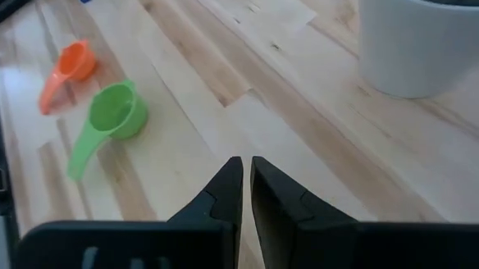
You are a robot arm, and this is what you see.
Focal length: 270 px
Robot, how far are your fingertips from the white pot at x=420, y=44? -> Around 17.4 centimeters to the white pot.
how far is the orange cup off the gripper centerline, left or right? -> Approximately 24.7 centimeters left.
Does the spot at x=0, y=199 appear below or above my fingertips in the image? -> The spot at x=0, y=199 appears below the fingertips in the image.
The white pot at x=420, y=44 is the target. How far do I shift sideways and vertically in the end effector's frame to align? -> It's 13.3 centimeters right and 4.1 centimeters up in the gripper's frame.
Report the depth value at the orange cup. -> 42.2 centimeters.
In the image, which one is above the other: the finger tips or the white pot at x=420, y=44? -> The white pot at x=420, y=44 appears above the finger tips in the image.
